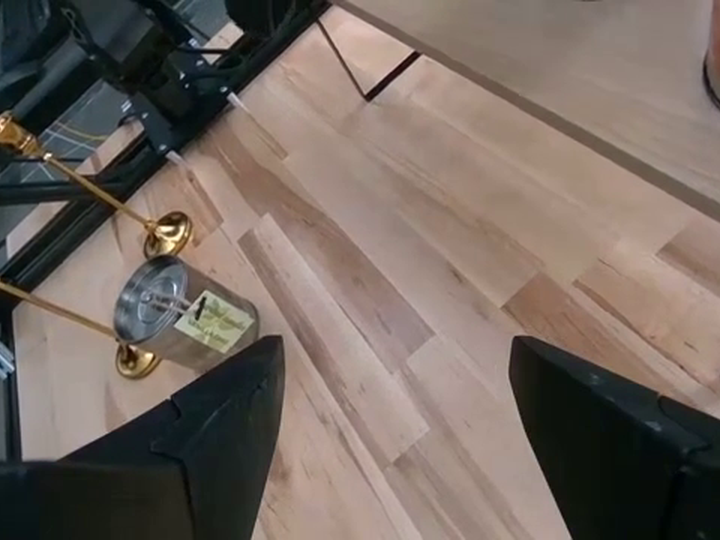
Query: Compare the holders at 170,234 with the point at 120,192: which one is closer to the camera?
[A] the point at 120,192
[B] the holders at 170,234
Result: [B] the holders at 170,234
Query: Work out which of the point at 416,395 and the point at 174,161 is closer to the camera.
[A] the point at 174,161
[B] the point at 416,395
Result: [B] the point at 416,395
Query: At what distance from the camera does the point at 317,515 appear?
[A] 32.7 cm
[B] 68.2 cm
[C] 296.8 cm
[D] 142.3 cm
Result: [A] 32.7 cm
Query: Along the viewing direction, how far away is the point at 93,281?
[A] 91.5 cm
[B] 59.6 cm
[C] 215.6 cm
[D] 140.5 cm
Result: [B] 59.6 cm
